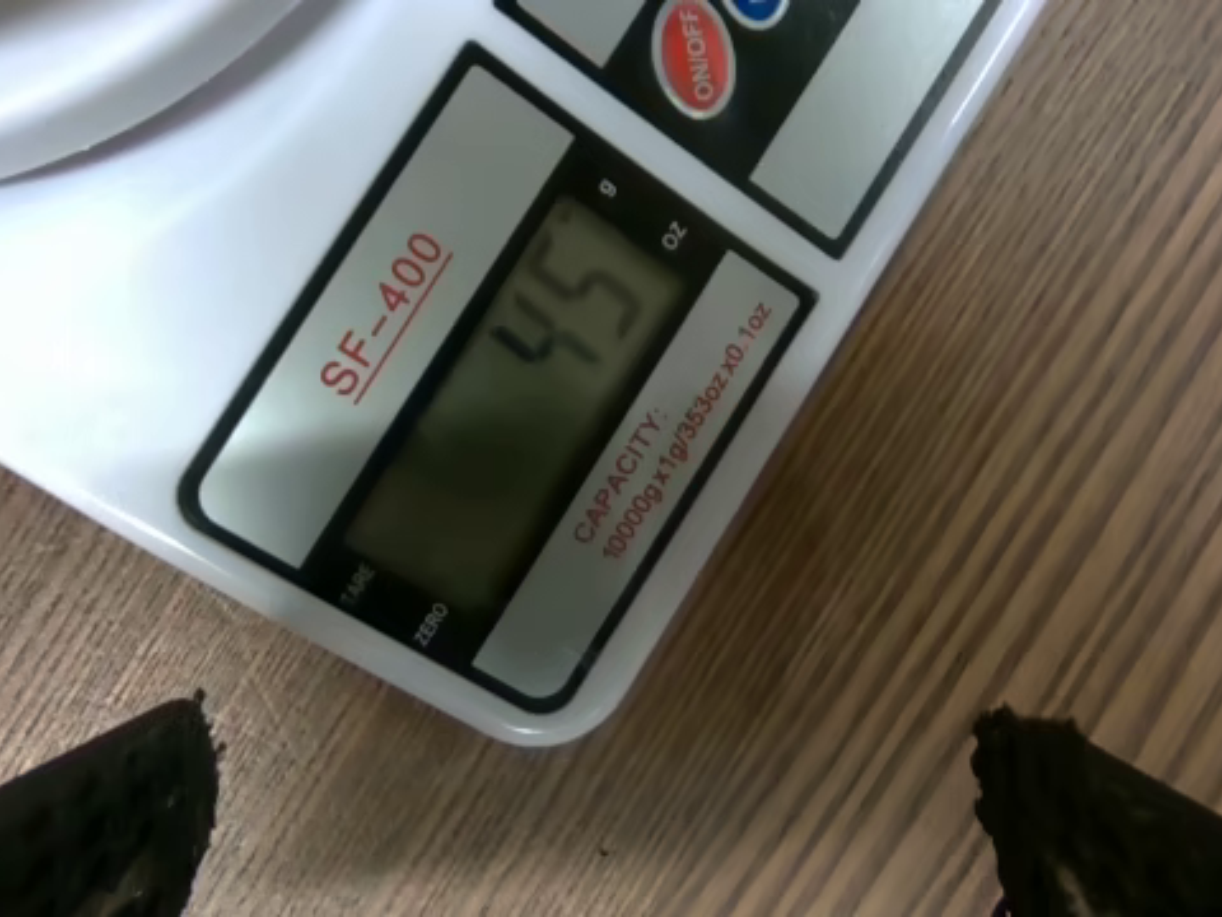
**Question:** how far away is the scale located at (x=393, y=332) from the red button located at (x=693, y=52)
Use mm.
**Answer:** Around 53 mm.

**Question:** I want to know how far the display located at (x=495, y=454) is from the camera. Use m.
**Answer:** The camera is 0.106 m from the display located at (x=495, y=454).

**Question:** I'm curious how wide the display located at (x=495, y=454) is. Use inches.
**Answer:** Probably around 0.9 in.

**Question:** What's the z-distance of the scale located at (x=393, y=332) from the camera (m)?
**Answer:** Approximately 0.102 m.

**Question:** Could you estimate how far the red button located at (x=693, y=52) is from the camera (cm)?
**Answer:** The camera is 10.7 cm from the red button located at (x=693, y=52).

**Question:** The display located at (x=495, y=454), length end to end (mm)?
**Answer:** Best guess, 51 mm.

